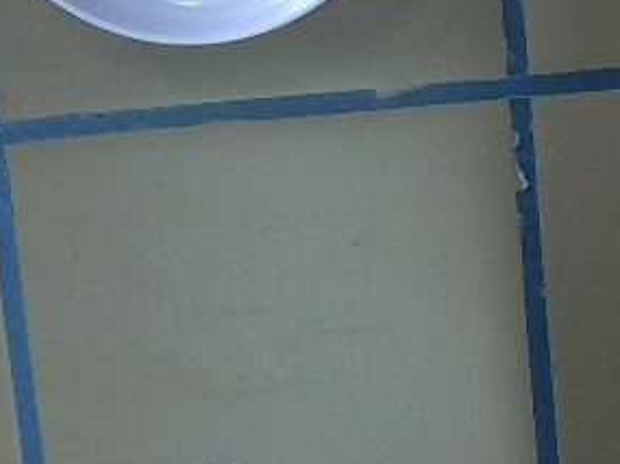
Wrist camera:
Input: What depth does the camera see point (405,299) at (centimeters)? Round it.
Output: 47 centimeters or so.
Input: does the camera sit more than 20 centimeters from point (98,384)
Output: yes
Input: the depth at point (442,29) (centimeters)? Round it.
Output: It's roughly 44 centimeters from the lens.
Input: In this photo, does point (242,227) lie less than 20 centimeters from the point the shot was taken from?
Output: no
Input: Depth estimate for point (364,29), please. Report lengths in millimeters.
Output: It's 447 millimeters away.
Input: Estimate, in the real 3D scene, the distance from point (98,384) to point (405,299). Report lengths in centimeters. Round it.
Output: Estimated: 15 centimeters.
